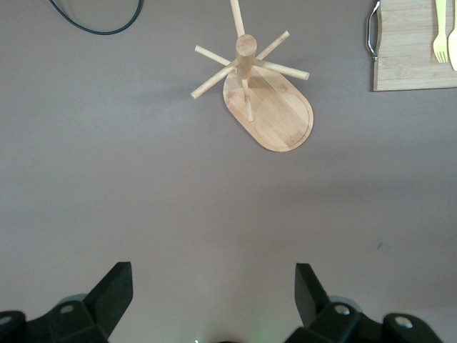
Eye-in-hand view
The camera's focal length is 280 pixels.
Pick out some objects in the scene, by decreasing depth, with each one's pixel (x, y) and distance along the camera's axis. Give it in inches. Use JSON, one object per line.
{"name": "wooden mug rack", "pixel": [256, 91], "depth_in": 23.3}
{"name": "wooden cutting board", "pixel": [408, 29], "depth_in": 21.9}
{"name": "yellow utensil", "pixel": [440, 46], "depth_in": 21.9}

